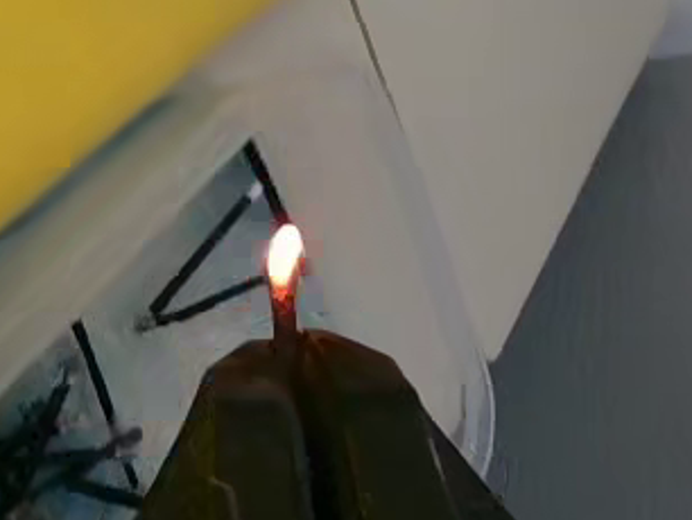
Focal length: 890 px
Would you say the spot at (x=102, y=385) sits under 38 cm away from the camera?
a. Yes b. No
a.
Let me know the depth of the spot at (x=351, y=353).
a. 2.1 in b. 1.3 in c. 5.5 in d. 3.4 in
d.
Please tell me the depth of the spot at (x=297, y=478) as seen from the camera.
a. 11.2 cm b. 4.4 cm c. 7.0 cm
c.
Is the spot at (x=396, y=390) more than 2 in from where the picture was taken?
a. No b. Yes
b.
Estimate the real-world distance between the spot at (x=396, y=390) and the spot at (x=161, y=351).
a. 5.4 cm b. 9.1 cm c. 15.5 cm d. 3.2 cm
c.
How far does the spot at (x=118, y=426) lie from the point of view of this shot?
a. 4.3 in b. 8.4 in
b.
